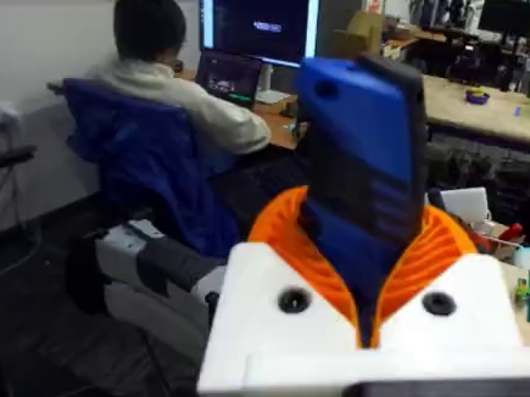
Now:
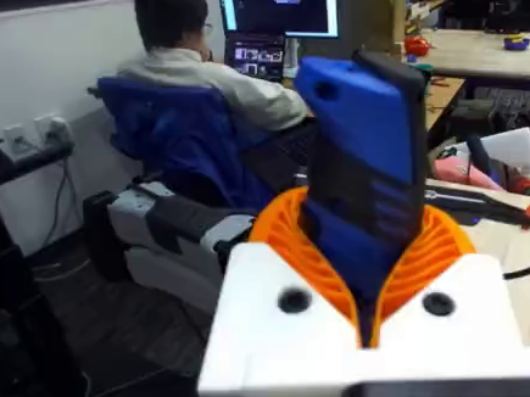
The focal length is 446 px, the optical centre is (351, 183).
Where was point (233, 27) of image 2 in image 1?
[210, 44]
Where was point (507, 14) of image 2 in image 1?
[471, 67]
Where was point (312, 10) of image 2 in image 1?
[291, 40]
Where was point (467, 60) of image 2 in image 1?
[431, 106]
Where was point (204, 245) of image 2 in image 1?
[195, 294]
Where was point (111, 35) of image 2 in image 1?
[80, 33]
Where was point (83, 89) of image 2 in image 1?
[43, 83]
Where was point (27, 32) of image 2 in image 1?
out of view
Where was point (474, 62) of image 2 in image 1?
[437, 109]
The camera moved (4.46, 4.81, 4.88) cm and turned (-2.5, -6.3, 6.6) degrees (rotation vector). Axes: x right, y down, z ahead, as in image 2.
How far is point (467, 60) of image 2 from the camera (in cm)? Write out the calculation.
Match in image 1: (431, 106)
Lens distortion: small
With the camera's turn undone = (431, 106) rotated by (2.5, 6.3, -6.6) degrees = (473, 72)
Disparity in y = 72 - 60 = 12 px
Pixels from centre = 72 - 183 = -111 px
Depth = (focal length * move down - pixels from centre * move ahead) / disparity = (446 * 4.81 - (-111) * 4.88) / 12 = (2145.26 - (-541.68)) / 12 = 2686.94 / 12 = 223.9 cm
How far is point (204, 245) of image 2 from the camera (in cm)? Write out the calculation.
Match in image 1: (195, 294)
Lens distortion: small
With the camera's turn undone = (195, 294) rotated by (2.5, 6.3, -6.6) degrees = (261, 284)
Disparity in x = 261 - 204 = 57 px
Pixels from centre = 261 - 351 = -90 px
Depth = (focal length * move right - pixels from centre * move ahead) / disparity = (446 * 4.46 - (-90) * 4.88) / 57 = (1989.16 - (-439.2)) / 57 = 2428.36 / 57 = 42.6 cm
